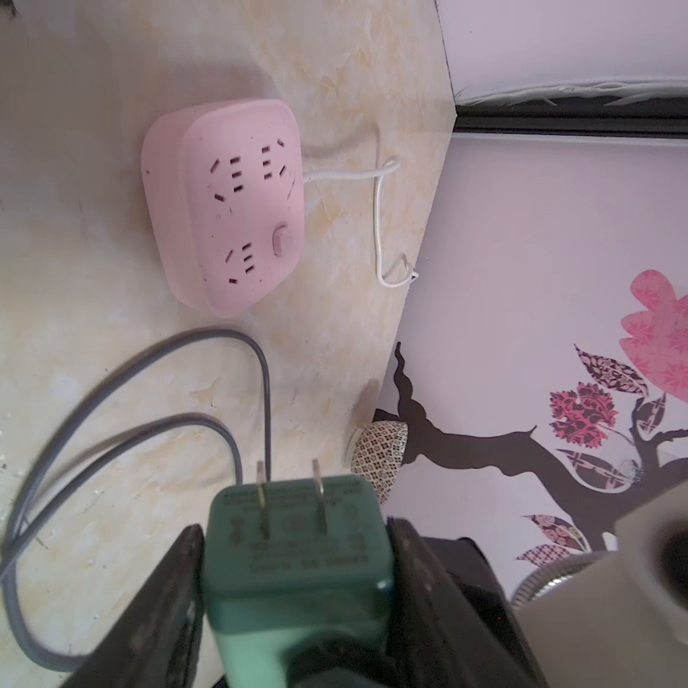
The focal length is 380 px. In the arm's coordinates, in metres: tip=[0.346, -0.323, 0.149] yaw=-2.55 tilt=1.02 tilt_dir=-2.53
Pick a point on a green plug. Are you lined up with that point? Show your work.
Green plug: pixel (299, 552)
Spot straight below the gripper: (19, 385)
Gap right in the image ≈ -0.009 m, after correcting for the viewing angle (in raw pixels, the point is right of the landing spot)
Gap up in the image ≈ 0.014 m, after correcting for the viewing angle (in raw pixels, the point is below the landing spot)
Image right, in the arm's axes = (cos(yaw), sin(yaw)) = (cos(-2.55), sin(-2.55)) = (-0.830, -0.558)
Image up, in the arm's axes = (-sin(yaw), cos(yaw)) = (0.558, -0.830)
Move = gap right × image right + gap up × image up = -0.009 × (-0.830, -0.558) + 0.014 × (0.558, -0.830) = (0.015, -0.007) m
New position = tip + move = (0.346, -0.323) + (0.015, -0.007) = (0.361, -0.330) m
Distance to move = √(0.015² + (-0.007)²) = 0.017 m
Lined up (within 0.02 m)? 0.017 < 0.02, so yes
